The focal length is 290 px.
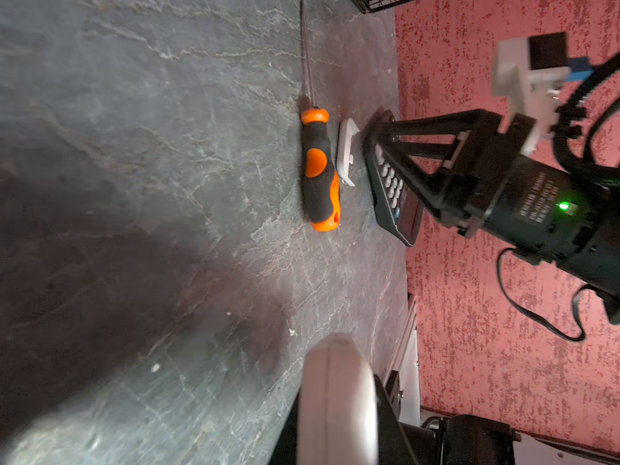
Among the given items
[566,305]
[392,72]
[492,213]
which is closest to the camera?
[492,213]

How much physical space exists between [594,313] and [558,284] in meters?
0.075

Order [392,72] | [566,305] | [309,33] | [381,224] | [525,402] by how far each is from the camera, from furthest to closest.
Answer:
1. [525,402]
2. [566,305]
3. [392,72]
4. [381,224]
5. [309,33]

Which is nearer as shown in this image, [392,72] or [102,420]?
[102,420]

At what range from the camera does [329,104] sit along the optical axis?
0.813 feet

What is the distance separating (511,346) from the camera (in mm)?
546

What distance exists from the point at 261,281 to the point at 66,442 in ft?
0.310

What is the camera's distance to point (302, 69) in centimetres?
20.9

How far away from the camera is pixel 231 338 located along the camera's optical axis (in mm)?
152

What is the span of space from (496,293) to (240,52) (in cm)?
58.9

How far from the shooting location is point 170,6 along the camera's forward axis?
12.1 cm

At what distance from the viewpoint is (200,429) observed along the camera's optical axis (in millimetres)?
136

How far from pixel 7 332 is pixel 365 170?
0.298m

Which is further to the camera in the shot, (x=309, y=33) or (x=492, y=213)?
(x=309, y=33)

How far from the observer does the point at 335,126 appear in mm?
259

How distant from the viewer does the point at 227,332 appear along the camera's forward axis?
149 millimetres

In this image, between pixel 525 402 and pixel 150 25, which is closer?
pixel 150 25

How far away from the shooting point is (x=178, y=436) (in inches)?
4.98

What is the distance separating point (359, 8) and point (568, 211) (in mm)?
279

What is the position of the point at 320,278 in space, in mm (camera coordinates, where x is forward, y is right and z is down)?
(236, 10, 35)

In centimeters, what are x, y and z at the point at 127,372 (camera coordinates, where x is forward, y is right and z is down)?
(10.9, -6.3, 4.6)

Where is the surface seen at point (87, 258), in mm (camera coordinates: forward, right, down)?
(99, -69, 7)

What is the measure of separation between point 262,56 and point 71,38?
0.317 feet
